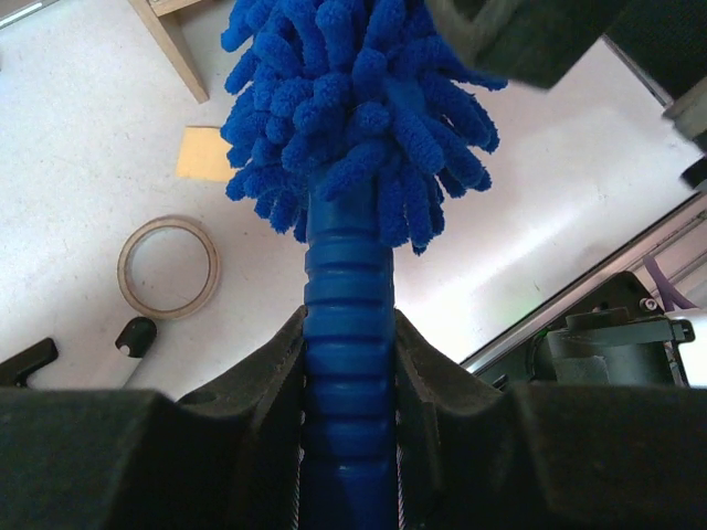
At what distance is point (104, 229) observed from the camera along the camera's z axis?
1.335 ft

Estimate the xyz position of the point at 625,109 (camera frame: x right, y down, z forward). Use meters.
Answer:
(0.267, -0.152, 0.421)

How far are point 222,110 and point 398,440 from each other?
0.40 metres

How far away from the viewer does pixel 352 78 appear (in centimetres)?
10.9

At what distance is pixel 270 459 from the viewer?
0.07 metres

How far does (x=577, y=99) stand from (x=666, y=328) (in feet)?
0.92

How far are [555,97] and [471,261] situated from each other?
0.19m

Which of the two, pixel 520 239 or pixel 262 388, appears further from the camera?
pixel 520 239

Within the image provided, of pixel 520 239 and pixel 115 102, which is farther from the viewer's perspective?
pixel 115 102

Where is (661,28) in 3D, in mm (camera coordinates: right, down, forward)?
(98, -75, 137)

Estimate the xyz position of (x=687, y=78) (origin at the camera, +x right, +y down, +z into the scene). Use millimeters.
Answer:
(104, -58, 133)

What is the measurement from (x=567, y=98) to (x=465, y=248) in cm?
18.5

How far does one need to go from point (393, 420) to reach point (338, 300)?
0.03 m

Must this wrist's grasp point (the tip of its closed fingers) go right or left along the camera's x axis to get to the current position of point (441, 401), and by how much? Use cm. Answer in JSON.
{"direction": "right", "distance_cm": 1.7}

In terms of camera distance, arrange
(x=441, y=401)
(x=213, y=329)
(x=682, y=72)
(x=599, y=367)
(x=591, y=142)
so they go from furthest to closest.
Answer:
(x=591, y=142) → (x=213, y=329) → (x=599, y=367) → (x=682, y=72) → (x=441, y=401)

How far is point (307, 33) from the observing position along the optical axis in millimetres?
111

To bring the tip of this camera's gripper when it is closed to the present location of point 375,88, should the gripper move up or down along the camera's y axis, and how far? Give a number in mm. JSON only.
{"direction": "up", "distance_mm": 62}

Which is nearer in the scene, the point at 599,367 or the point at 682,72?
the point at 682,72

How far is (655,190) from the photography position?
40.7cm

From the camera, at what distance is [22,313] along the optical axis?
0.39 m

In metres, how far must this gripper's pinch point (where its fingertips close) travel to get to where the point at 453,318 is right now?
0.26

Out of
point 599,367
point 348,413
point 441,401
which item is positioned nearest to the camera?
point 441,401

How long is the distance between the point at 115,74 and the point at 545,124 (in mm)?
431

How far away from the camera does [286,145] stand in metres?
0.12

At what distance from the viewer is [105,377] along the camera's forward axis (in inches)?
14.62

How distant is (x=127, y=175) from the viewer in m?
0.42

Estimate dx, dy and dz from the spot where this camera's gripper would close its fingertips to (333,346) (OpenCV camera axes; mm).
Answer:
(-3, 3, -39)
